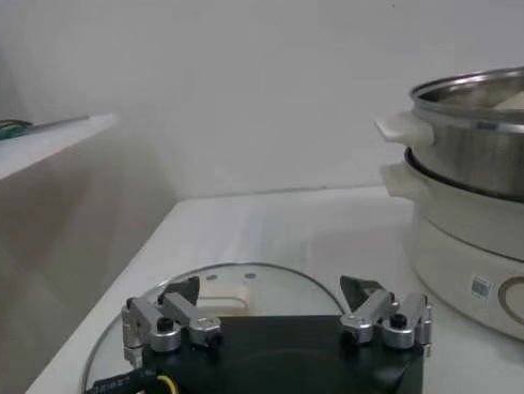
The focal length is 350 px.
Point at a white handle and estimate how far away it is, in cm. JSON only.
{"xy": [406, 131], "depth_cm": 35.0}
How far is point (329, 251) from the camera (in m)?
0.522
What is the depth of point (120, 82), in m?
0.704
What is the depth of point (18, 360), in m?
1.095
